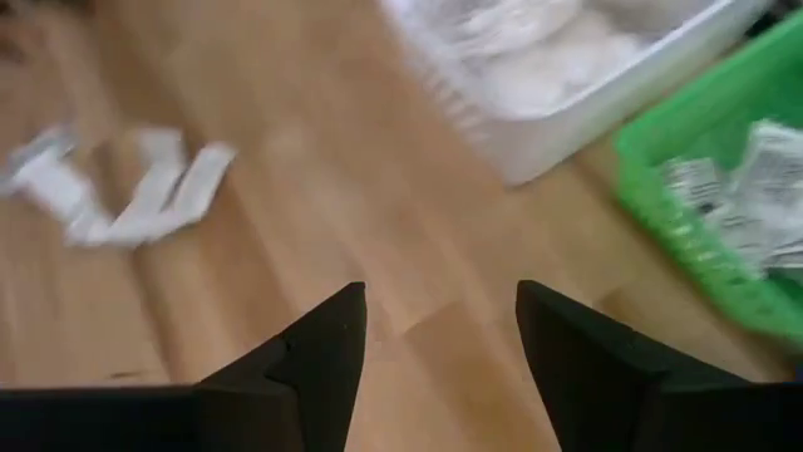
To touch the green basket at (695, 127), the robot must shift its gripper 13.8 centimetres right, 3.0 centimetres up and 12.0 centimetres forward.
